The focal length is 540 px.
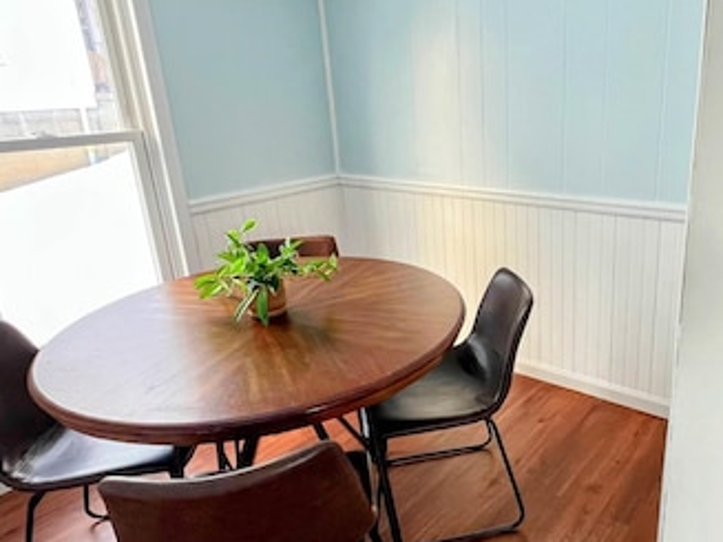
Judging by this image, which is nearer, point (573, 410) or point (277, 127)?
point (573, 410)

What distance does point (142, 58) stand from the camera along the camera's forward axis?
262 centimetres

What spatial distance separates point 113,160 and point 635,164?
2.26 m

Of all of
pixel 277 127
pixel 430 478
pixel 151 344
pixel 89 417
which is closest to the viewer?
pixel 89 417

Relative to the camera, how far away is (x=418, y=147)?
288 centimetres

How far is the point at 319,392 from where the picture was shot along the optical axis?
126 centimetres

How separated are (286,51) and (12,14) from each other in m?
1.10

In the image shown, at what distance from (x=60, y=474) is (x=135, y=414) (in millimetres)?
481

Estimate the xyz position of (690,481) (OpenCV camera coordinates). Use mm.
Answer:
(676, 434, 991)

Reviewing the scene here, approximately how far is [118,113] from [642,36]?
2237 mm

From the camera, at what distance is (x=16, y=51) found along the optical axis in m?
2.43

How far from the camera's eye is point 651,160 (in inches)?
77.4

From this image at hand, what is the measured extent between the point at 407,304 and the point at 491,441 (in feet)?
3.02

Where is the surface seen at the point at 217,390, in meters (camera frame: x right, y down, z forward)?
(-0.29, 0.27, 1.34)

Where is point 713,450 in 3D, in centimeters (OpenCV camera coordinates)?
(69, 35, 94)

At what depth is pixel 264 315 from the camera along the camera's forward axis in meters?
1.64

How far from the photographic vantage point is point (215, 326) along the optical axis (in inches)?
67.9

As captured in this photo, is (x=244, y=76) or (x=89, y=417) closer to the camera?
(x=89, y=417)

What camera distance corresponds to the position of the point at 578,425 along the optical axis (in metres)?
2.23

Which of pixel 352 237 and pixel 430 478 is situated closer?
pixel 430 478

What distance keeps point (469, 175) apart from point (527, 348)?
0.93m

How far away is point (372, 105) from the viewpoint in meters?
3.05

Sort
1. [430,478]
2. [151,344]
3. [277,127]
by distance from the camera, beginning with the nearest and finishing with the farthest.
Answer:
[151,344] < [430,478] < [277,127]
